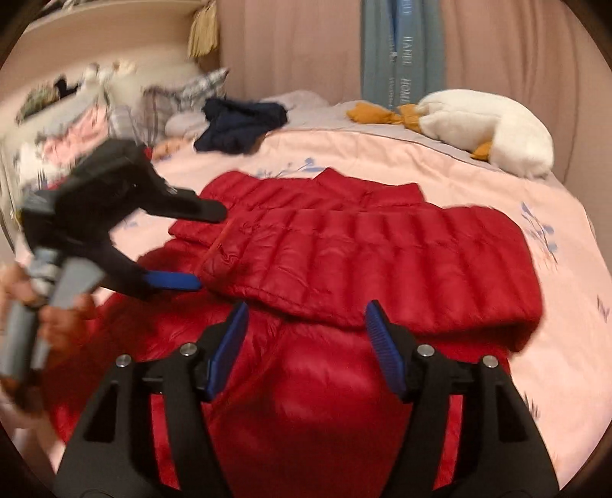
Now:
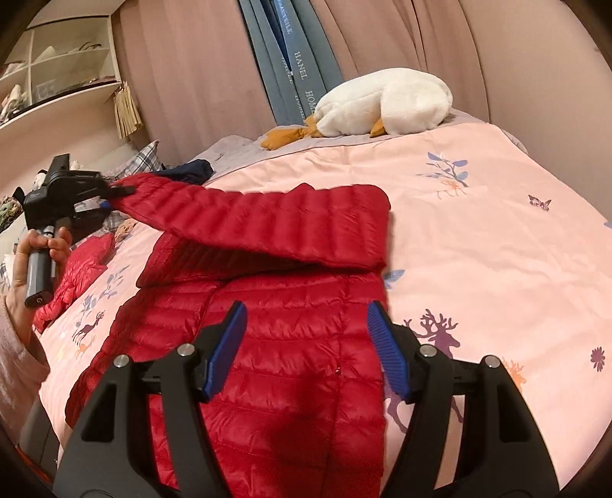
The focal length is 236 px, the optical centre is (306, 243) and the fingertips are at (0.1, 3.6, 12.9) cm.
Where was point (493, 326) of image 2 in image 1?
[558, 423]
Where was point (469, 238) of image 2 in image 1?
[559, 326]
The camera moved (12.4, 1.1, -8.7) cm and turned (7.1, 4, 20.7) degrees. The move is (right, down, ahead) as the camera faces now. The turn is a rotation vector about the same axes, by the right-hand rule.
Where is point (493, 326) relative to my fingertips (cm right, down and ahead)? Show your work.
In image 1: (558, 423)
Lens distortion: too large to triangulate
Depth by eye ≈ 14.8 cm
Right of the camera ≈ 16.5 cm
Down from the camera ≈ 7.4 cm
From the fingertips = (right, down, depth) - fingertips = (16.5, 7.4, 14.8) - (0.1, 3.6, 12.9) = (16.4, 3.8, 1.9) cm
If I closed now, would that point be between the fingertips? no
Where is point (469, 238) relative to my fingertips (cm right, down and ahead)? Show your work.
In image 1: (559, 326)
Lens distortion: too large to triangulate
Depth by eye ≈ 24.7 cm
Right of the camera ≈ 20.9 cm
Down from the camera ≈ -0.6 cm
From the fingertips = (right, down, depth) - fingertips = (20.9, -0.6, 24.7) - (0.1, 3.6, 12.9) = (20.8, -4.2, 11.8) cm
If I closed now, would that point be between the fingertips? no
